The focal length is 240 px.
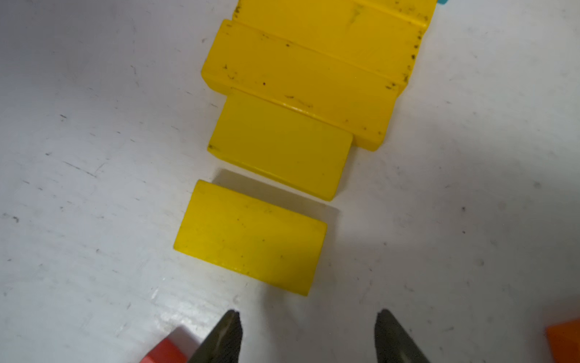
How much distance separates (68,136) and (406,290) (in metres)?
0.181

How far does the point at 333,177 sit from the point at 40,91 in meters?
0.154

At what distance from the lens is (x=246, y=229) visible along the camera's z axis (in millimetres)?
107

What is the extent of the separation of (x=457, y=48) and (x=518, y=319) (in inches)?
5.18

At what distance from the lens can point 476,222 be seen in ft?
0.377

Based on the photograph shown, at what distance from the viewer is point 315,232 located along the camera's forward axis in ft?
0.343

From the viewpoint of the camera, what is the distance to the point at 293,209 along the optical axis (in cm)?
12.1

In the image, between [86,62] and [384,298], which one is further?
[86,62]

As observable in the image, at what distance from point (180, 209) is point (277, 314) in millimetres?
66

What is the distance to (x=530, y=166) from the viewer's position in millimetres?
117

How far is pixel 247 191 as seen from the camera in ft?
0.404

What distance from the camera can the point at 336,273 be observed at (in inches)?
4.55

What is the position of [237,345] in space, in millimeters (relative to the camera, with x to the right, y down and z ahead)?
(-20, 58, 94)

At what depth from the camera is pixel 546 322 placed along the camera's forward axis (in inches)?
4.22

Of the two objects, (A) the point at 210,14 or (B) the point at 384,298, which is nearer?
(B) the point at 384,298

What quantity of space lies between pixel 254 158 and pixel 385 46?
7.9 centimetres

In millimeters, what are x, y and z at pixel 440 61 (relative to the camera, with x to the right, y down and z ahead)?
(81, -60, 127)

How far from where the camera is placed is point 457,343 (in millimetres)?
108

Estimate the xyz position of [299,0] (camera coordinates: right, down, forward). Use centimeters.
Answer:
(0.5, -8.1, 11.9)

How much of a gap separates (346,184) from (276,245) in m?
0.044
